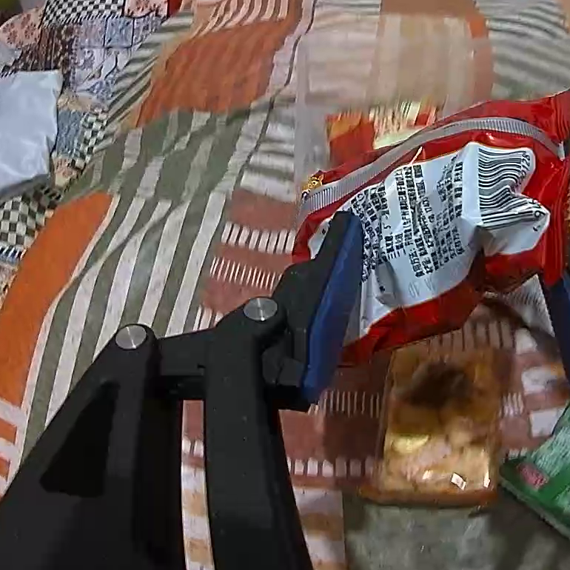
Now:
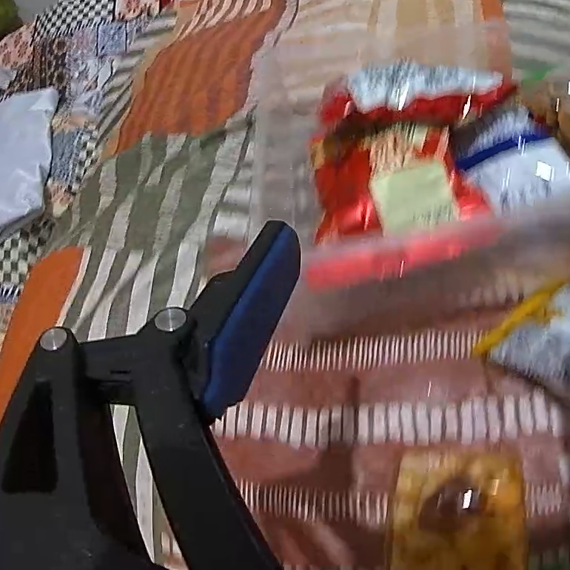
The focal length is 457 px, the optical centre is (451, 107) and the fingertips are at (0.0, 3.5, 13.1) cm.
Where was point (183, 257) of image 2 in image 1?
[212, 204]
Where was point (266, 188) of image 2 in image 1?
[287, 157]
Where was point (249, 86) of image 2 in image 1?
[270, 77]
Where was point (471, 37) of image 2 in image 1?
[461, 55]
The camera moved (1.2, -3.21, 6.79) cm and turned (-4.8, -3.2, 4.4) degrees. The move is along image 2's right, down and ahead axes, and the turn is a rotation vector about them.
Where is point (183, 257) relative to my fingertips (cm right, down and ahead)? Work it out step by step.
In image 1: (212, 204)
Lens distortion: too large to triangulate
Depth ≈ 22.1 cm
Right of the camera ≈ -15.5 cm
Down from the camera ≈ 8.7 cm
From the fingertips = (right, down, depth) - fingertips = (-15.5, 8.7, 22.1) - (0.0, 3.5, 13.1) = (-15.5, 5.2, 9.0) cm
Between the fingers? no
